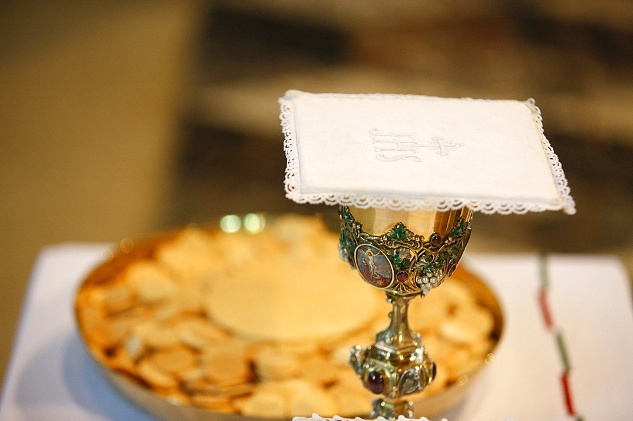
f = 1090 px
Length of the folded white cloth at (x=421, y=154) (longest side)? Use cm. -> around 15.7 cm
The embroidered ihs monogram at (x=407, y=145), length end to end? Use cm. -> It's 5.1 cm long.
